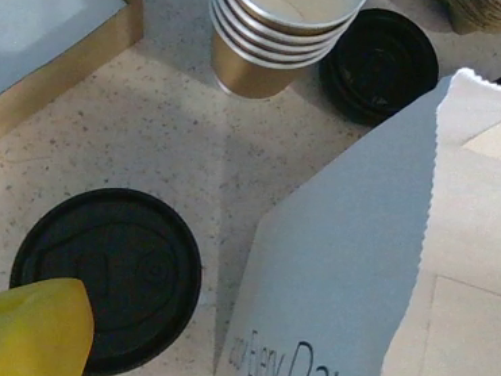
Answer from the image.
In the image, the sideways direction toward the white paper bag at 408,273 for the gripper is right.
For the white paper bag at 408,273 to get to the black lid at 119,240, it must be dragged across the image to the left.
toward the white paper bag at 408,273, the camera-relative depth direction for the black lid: closer
